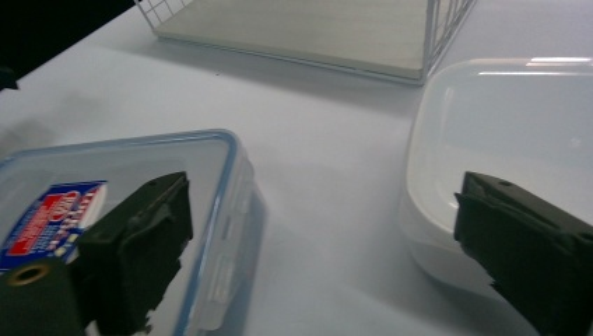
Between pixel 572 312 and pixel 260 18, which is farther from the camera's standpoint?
pixel 260 18

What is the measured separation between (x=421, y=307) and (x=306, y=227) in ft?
0.261

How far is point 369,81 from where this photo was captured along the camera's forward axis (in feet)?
0.899

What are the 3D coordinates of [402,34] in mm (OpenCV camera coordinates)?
(99, -124, 282)

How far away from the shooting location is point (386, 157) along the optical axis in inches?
8.61

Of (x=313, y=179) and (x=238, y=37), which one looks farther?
(x=238, y=37)

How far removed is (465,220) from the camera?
0.089m

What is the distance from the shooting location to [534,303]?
0.068 meters

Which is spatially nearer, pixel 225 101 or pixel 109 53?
pixel 225 101

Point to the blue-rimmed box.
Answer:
(200,188)

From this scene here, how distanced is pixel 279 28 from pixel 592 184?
0.307m

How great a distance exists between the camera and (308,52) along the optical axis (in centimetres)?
30.1

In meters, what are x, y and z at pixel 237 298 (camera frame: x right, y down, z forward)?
(-0.036, 0.079, 0.183)

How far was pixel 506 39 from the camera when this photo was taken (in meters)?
0.262

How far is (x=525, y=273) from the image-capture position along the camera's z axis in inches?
2.76

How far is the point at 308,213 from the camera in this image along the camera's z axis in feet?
0.676

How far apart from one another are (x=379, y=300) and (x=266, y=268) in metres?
0.070

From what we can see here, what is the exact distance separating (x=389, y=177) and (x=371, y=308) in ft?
0.284
